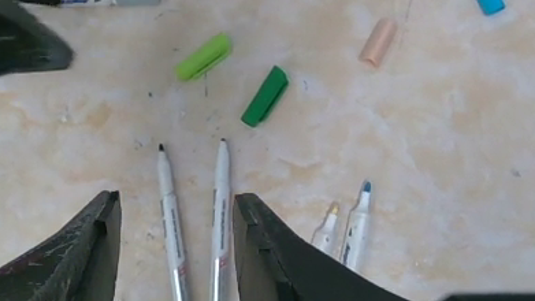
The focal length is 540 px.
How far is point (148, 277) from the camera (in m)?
0.34
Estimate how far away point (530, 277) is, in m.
0.32
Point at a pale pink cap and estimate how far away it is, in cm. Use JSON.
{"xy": [382, 34], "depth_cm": 34.7}
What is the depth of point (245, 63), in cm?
36.2
